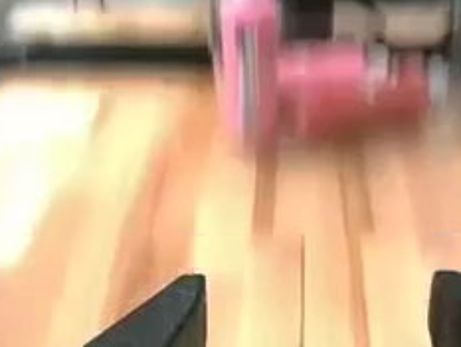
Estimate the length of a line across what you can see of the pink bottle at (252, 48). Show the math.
True size ~ 5.3 cm
Opposite edges: (216, 47), (278, 49)
Size in pixels = sqrt((278 - 216)**2 + (49 - 47)**2) = 62 px
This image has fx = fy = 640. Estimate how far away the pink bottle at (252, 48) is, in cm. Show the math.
Distance = focal length * true size / size in pixels = 640 * 5.3 / 62 = 54.7 cm
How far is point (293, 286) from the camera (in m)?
0.463
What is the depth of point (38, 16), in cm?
84.9
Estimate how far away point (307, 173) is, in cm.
57.5
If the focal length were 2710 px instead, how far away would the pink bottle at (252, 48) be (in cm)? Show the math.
Distance = focal length * true size / size in pixels = 2710 * 5.3 / 62 = 231.7 cm
